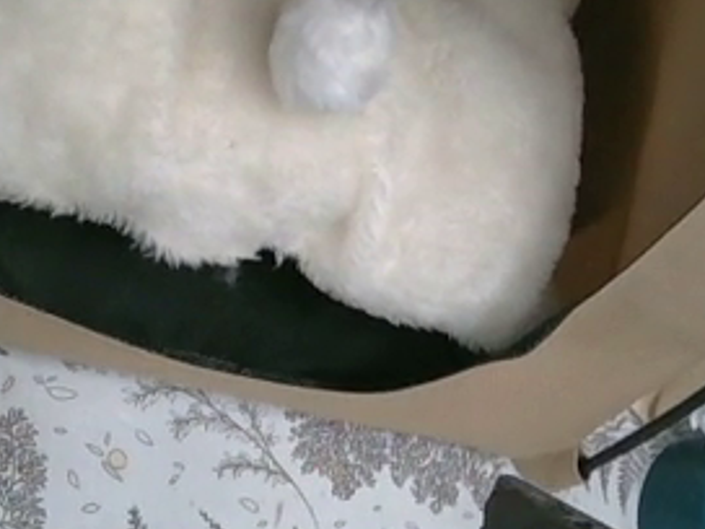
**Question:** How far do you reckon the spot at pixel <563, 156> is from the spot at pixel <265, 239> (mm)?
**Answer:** approx 115 millimeters

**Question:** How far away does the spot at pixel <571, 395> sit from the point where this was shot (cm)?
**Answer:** Estimated at 41.4 centimeters.

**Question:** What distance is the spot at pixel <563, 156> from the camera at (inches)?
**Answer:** 15.4 inches from the camera.

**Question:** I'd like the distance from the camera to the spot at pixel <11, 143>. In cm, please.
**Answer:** Somewhere near 29.6 centimeters.

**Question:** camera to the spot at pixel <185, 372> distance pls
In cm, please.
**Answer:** Estimated at 34.9 centimeters.

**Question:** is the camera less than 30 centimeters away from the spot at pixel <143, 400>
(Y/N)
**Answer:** N

